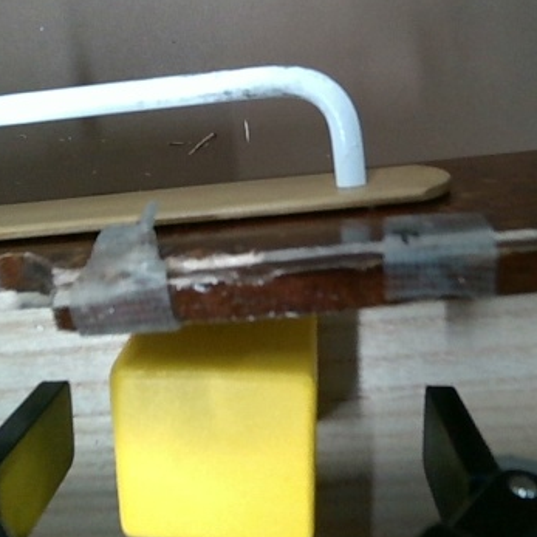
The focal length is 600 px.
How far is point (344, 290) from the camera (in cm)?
11.1
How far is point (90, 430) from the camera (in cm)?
20.2
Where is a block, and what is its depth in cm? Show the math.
Pixel: (212, 400)
Edges: (115, 432), (314, 432)
Apparent size = 314 − 115 = 199 px
Physical size ≈ 4.9 cm
Depth = focal length × physical size ÷ apparent size = 600 × 4.9 ÷ 199 = 14.8 cm
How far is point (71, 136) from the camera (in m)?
0.31
